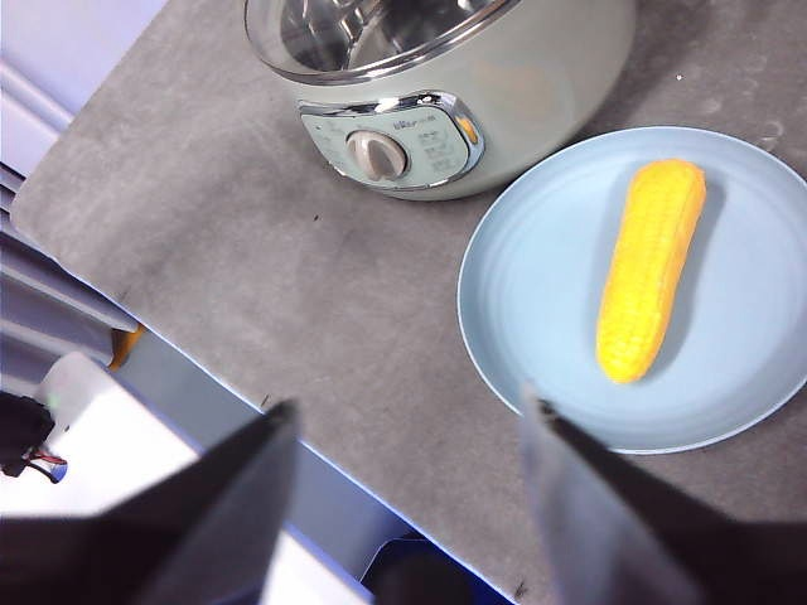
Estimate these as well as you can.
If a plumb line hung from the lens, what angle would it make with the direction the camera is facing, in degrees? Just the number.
36
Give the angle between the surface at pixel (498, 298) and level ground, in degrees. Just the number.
21
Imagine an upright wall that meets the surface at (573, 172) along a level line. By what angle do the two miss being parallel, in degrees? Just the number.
45
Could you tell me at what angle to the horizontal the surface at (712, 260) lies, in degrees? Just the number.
1
